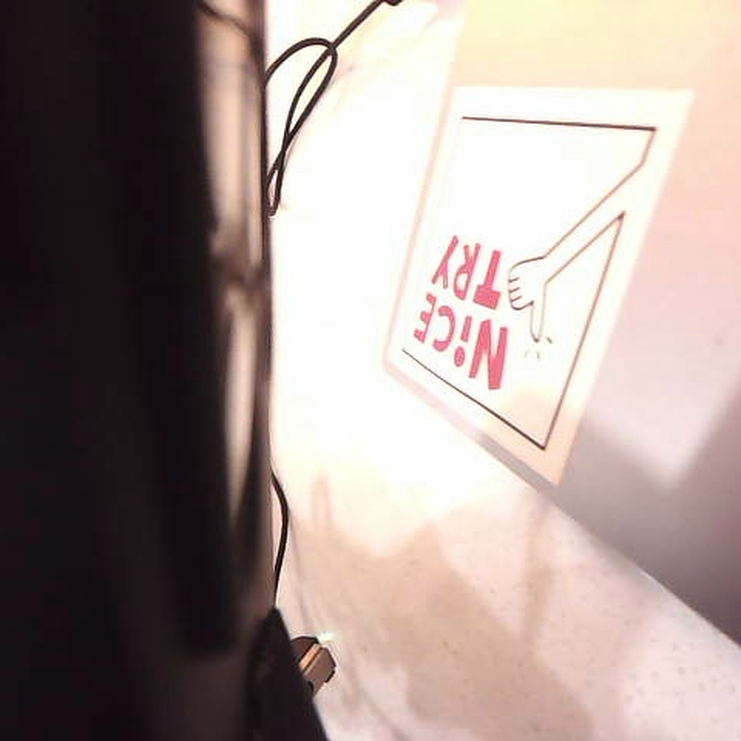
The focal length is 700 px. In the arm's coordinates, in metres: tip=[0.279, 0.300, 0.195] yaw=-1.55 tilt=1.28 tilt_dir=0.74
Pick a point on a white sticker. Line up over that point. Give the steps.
White sticker: pixel (545, 181)
Where the gripper would land: (704, 626)
Gap right in the image ≈ -0.026 m
Gap up in the image ≈ 0.105 m
Image right, in the arm's axes = (cos(yaw), sin(yaw)) = (cos(-1.55), sin(-1.55)) = (0.021, -1.000)
Image up, in the arm's axes = (-sin(yaw), cos(yaw)) = (1.000, 0.021)
Move = gap right * image right + gap up * image up = -0.026 * (0.021, -1.000) + 0.105 * (1.000, 0.021) = (0.104, 0.028) m
Target = tip + move = (0.279, 0.300) + (0.104, 0.028) = (0.383, 0.328) m
Distance to move = sqrt(0.104^2 + 0.028^2) = 0.108 m
Lined up before moving (within 0.02 m)? 0.108 >= 0.02, so no
